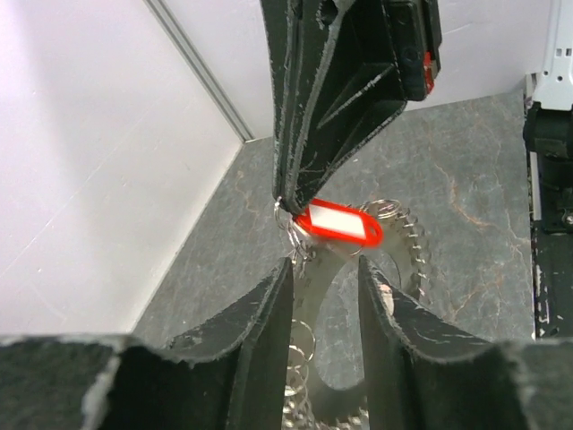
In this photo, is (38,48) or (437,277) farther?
(38,48)

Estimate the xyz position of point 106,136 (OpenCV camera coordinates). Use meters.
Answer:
(-0.356, -0.156, 0.812)

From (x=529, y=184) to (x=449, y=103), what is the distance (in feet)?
0.976

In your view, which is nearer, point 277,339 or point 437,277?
point 277,339

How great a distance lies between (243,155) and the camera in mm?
1056

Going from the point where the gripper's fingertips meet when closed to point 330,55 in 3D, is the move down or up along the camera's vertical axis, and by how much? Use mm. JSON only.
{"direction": "up", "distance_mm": 81}

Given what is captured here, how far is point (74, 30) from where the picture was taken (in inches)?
30.42

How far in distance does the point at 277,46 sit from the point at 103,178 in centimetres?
73.2

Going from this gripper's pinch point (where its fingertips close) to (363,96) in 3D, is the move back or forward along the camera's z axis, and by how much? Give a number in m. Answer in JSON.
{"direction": "forward", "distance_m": 0.029}

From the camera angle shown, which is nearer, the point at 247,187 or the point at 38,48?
the point at 38,48

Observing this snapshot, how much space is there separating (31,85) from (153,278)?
16.38 inches

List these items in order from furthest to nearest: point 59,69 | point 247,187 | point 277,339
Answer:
point 247,187 > point 59,69 > point 277,339

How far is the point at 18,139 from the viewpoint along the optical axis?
2.261 ft

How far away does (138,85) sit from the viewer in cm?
87.6

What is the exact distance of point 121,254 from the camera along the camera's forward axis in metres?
0.819

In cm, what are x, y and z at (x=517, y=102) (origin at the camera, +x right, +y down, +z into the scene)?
(44.5, -21.7, 69.8)

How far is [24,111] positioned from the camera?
70.0 cm

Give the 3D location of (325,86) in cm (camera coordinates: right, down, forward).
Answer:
(1.6, -5.3, 16.0)

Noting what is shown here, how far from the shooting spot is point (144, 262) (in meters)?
0.859

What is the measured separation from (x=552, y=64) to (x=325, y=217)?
16.65 inches

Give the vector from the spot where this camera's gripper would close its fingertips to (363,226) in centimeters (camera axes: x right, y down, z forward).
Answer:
(2.3, -1.4, 3.5)

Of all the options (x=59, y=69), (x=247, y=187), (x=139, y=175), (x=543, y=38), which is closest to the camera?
(x=543, y=38)

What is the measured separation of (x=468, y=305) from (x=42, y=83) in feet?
2.588

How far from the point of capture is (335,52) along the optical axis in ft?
0.520

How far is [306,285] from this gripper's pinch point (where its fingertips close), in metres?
0.041

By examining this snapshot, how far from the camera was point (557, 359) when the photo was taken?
0.098 ft

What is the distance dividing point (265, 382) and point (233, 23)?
938mm
